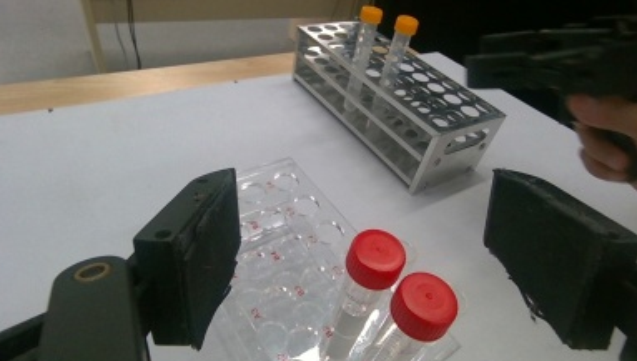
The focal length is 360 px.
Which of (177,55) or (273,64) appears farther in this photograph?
(177,55)

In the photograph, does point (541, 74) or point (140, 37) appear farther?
point (140, 37)

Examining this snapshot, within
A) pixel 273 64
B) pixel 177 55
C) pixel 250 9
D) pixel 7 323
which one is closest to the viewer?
pixel 7 323

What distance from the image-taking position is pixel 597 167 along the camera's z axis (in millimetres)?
254

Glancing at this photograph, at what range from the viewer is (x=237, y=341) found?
16.9cm

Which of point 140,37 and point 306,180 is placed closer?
point 306,180

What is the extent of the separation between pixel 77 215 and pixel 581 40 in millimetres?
389

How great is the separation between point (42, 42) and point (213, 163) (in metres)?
2.140

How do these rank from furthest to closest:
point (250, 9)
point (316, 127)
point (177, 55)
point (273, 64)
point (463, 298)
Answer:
point (177, 55) → point (250, 9) → point (273, 64) → point (316, 127) → point (463, 298)

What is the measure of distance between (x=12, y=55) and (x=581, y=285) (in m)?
2.336

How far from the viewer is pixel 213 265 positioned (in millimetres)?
80

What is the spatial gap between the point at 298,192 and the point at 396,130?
16.1 centimetres

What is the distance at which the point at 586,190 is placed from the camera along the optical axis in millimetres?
403

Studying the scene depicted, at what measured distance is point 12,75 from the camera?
5.321ft

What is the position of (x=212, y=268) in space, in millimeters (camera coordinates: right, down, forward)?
(-23, 19, 79)

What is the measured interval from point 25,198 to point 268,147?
0.204 metres

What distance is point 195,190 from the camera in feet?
0.274

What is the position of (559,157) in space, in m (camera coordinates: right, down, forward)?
(0.307, -0.030, 0.451)

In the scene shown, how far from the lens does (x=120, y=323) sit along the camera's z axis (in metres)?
0.051

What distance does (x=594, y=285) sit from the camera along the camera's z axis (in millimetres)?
66

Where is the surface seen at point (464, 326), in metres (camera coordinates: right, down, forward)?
(0.105, 0.105, 0.254)

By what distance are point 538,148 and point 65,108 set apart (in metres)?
0.546

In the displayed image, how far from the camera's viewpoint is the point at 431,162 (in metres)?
0.330
